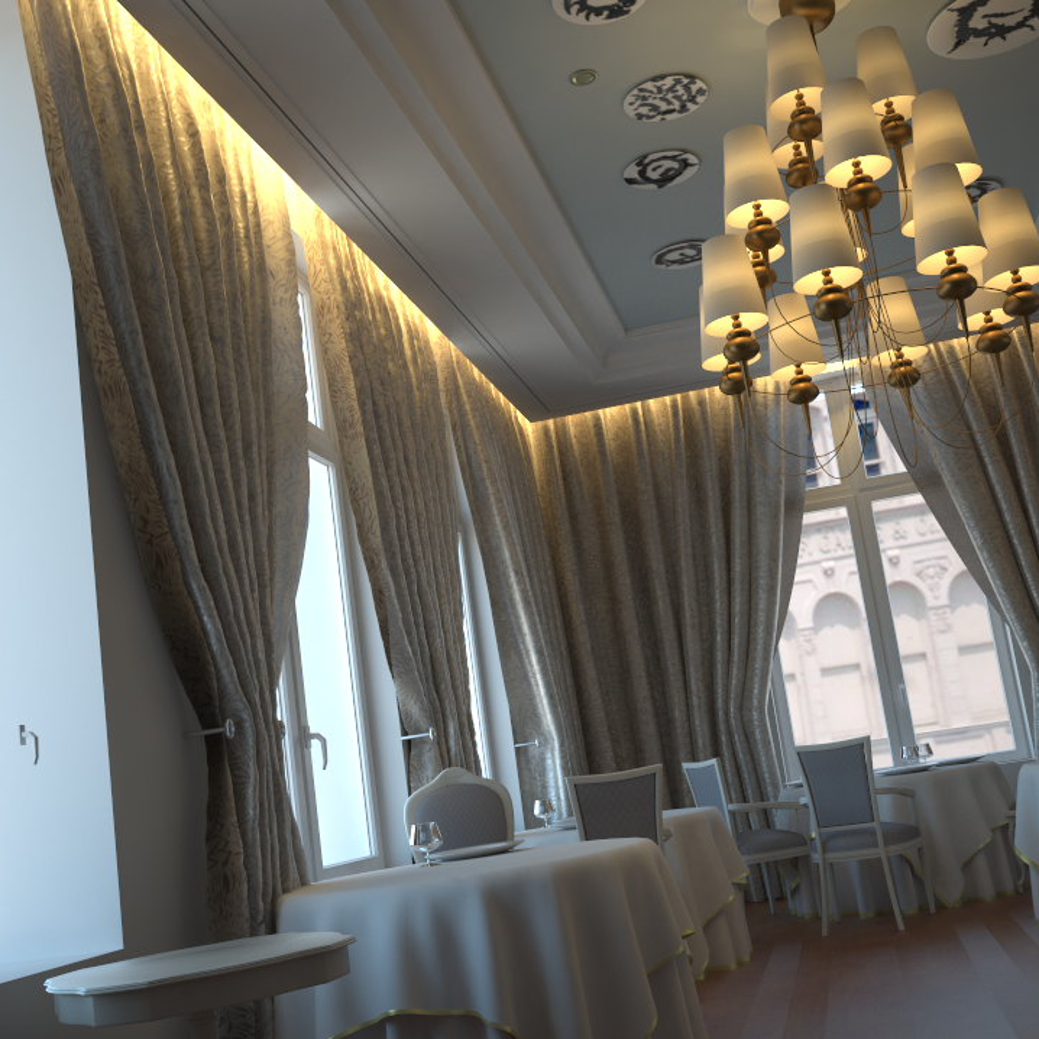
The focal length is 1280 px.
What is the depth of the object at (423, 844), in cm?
502.1
